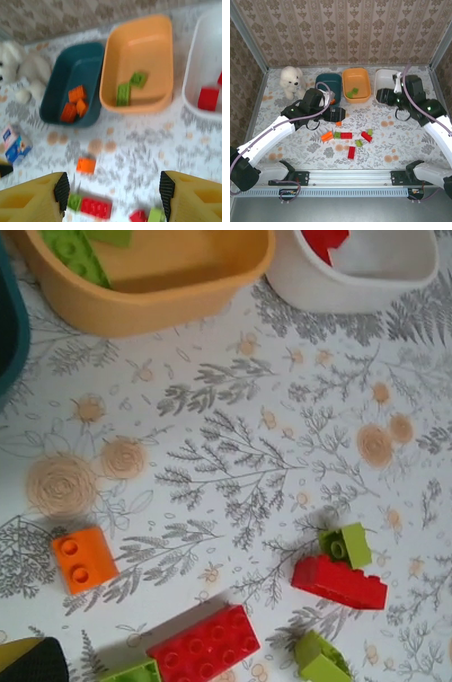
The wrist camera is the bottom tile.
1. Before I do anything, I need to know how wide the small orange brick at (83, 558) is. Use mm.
~31 millimeters
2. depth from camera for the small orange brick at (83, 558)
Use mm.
~239 millimeters
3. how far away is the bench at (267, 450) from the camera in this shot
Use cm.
~34.2 centimeters
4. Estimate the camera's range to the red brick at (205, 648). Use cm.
~26.8 centimeters
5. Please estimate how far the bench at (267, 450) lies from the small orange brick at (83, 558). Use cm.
~16.1 centimeters
